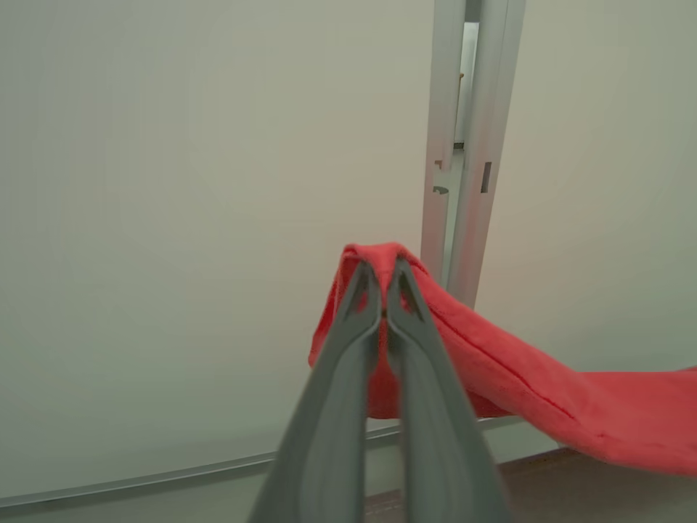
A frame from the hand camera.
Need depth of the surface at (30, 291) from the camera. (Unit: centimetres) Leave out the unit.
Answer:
38.0
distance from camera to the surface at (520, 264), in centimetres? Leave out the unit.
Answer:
42.9
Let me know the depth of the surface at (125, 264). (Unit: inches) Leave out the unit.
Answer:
14.9
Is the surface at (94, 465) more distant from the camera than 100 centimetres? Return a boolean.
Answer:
False
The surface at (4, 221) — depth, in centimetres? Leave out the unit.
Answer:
34.2
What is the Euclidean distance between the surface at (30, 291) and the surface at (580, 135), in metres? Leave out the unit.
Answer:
0.607
